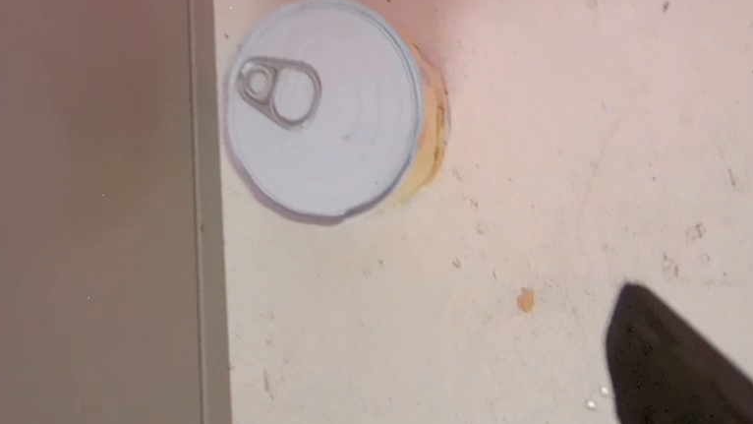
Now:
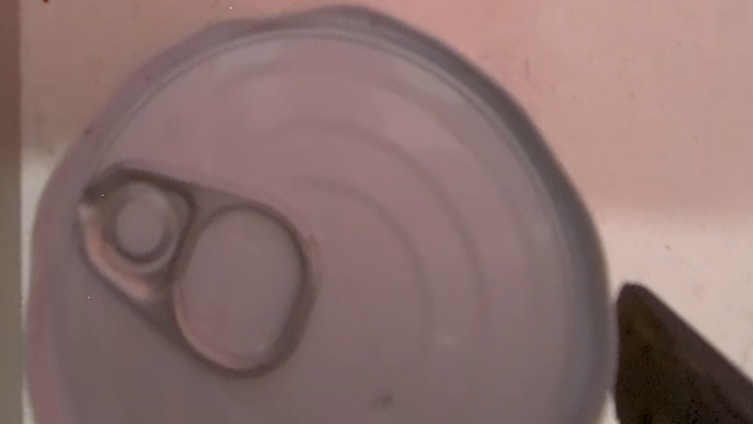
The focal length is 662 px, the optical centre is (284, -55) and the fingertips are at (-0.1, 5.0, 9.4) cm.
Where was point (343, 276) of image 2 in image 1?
[330, 88]
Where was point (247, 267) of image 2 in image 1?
[296, 87]
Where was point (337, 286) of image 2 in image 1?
[328, 92]
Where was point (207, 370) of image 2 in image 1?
[282, 122]
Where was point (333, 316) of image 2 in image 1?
[327, 102]
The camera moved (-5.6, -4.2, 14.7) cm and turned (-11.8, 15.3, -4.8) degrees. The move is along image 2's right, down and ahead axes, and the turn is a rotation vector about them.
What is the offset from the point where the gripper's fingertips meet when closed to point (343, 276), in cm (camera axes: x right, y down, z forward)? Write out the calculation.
In image 1: (330, 88)
Lens distortion: small
Corrected for the turn = (330, 88) rotated by (11.8, -15.3, 4.8) degrees = (146, -54)
Disparity in y = -54 - 276 = -330 px
Pixels from centre = -54 - (-55) = 1 px
Depth = (focal length * move down - pixels from centre * move ahead) / disparity = (662 * (-4.2) - 1 * 14.7) / (-330) = (-2780.4 - 14.7) / (-330) = -2795.1 / (-330) = 8.5 cm
Right of the camera ≈ 0.8 cm
Down from the camera ≈ 4.0 cm
From the fingertips = (right, down, depth) - fingertips = (0.8, 4.0, 8.5) - (-0.1, 5.0, 9.4) = (0.9, -1.0, -0.9) cm
Is that point where the fingertips would close? maybe
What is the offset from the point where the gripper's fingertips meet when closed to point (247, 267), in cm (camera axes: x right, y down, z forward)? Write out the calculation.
In image 1: (296, 87)
Lens distortion: small
Corrected for the turn = (296, 87) rotated by (11.8, -15.3, 4.8) degrees = (111, -57)
Disparity in y = -57 - 267 = -324 px
Pixels from centre = -57 - (-55) = -2 px
Depth = (focal length * move down - pixels from centre * move ahead) / disparity = (662 * (-4.2) - (-2) * 14.7) / (-324) = (-2780.4 - (-29.4)) / (-324) = -2751 / (-324) = 8.5 cm
Right of the camera ≈ -0.5 cm
Down from the camera ≈ 3.9 cm
From the fingertips = (right, down, depth) - fingertips = (-0.5, 3.9, 8.5) - (-0.1, 5.0, 9.4) = (-0.4, -1.1, -0.9) cm
Is that point where the fingertips would close? maybe
